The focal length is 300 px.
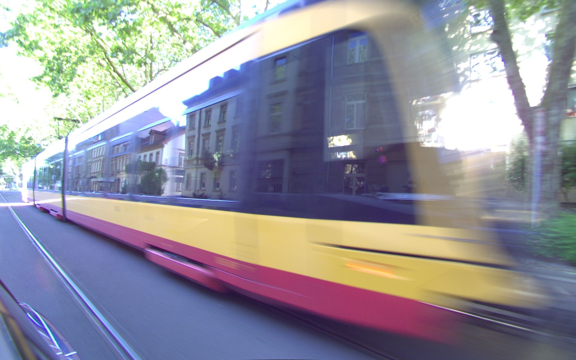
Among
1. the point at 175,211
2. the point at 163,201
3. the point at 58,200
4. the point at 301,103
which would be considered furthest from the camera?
the point at 58,200

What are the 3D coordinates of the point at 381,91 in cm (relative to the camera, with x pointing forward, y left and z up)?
(208, -68, 59)

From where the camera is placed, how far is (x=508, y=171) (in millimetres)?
1751

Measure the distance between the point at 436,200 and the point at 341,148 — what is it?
80 cm

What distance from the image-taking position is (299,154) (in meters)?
2.49

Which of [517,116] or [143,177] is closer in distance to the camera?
[517,116]

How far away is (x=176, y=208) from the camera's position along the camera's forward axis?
421 centimetres

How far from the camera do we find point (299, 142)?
257 centimetres

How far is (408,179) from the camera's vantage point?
2055 millimetres

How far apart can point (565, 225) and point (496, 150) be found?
0.51 metres

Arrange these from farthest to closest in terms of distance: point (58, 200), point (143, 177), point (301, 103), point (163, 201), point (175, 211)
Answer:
point (58, 200), point (143, 177), point (163, 201), point (175, 211), point (301, 103)

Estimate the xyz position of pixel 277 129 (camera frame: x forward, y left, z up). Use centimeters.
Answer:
(596, 11, 95)

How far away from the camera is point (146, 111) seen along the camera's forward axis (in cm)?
562

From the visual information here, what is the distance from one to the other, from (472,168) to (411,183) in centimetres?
37

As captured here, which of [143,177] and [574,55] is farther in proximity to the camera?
[143,177]

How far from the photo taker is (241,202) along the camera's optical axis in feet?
10.4

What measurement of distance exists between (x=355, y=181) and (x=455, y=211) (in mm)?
689

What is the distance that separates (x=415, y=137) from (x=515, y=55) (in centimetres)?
73

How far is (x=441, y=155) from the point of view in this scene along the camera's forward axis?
1.95 meters

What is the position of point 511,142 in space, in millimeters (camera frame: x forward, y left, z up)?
(1758, -1337, 205)

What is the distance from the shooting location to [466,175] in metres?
1.82

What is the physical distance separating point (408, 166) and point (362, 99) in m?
0.75
